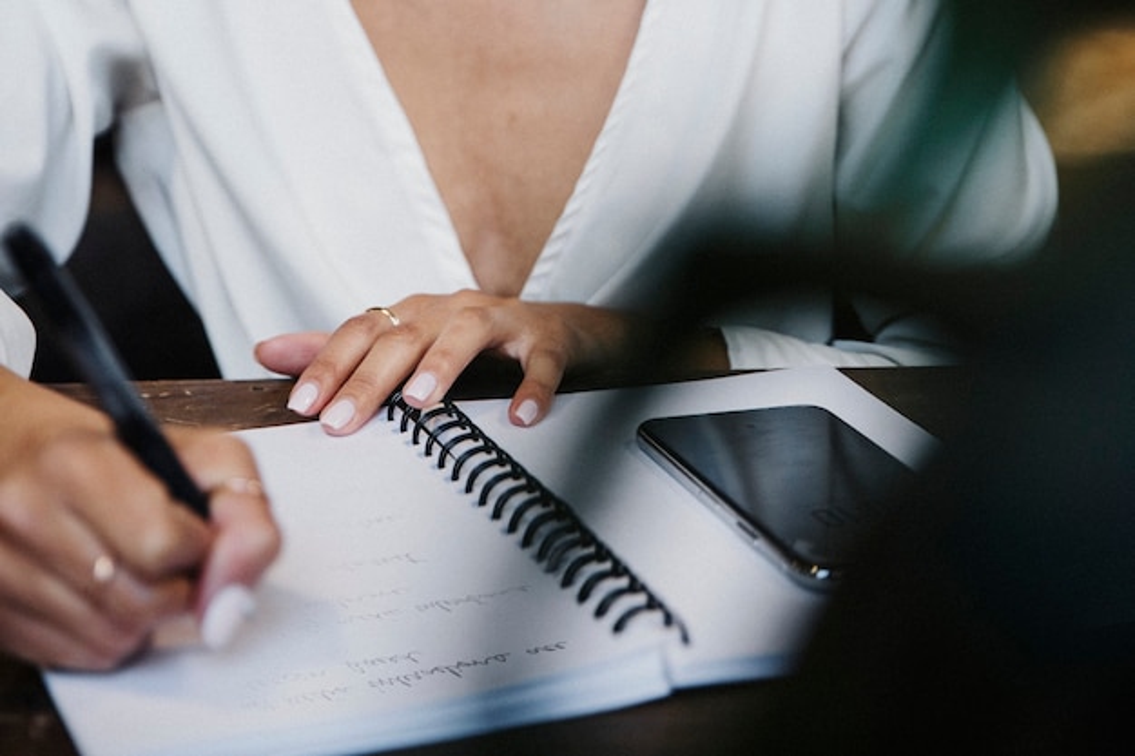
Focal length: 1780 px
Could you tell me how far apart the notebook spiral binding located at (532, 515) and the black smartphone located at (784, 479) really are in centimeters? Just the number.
9.8

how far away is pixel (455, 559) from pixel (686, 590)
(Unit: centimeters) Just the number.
8.4

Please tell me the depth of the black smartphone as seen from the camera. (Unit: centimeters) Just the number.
67.3

